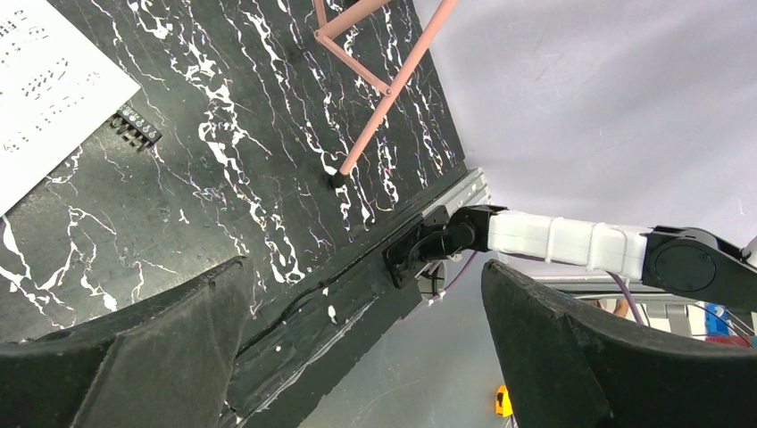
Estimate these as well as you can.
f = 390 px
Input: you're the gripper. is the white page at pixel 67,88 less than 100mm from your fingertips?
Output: no
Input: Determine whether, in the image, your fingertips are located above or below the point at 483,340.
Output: above
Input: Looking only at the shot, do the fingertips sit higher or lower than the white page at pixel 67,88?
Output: lower
